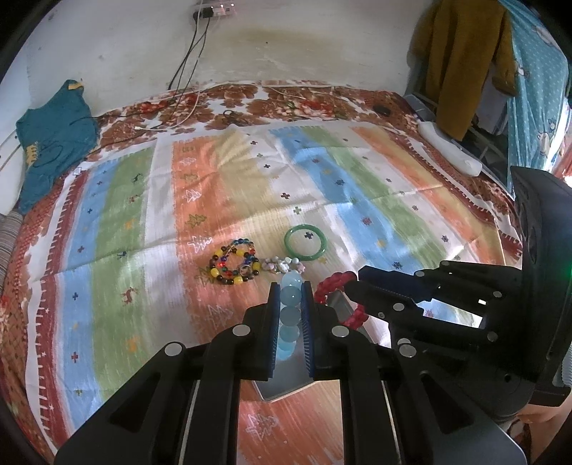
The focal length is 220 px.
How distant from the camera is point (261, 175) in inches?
19.39

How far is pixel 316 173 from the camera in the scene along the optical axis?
527 millimetres

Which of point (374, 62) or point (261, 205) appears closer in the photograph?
point (261, 205)

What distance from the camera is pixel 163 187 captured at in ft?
1.401

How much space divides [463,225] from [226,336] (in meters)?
0.687

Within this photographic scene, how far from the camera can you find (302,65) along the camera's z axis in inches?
32.39

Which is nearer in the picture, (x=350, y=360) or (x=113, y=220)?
(x=350, y=360)

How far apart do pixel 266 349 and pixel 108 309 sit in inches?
13.28

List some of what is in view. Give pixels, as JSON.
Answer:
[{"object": "green bangle", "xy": [305, 247]}, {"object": "small pale bead bracelet", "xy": [284, 265]}, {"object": "multicoloured bead bracelet", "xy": [233, 263]}]

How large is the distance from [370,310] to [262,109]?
0.833 m

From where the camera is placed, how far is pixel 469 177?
70.0 centimetres

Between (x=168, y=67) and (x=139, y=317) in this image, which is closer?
(x=139, y=317)

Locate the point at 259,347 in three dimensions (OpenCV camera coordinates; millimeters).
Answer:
(-11, 40, 71)

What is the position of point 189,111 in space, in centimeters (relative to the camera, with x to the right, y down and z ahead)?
(-37.8, -46.8, 67.1)

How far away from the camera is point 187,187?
0.439 metres

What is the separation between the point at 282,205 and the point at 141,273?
0.291 m

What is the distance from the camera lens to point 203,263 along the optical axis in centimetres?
33.4

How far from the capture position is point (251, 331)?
77 mm
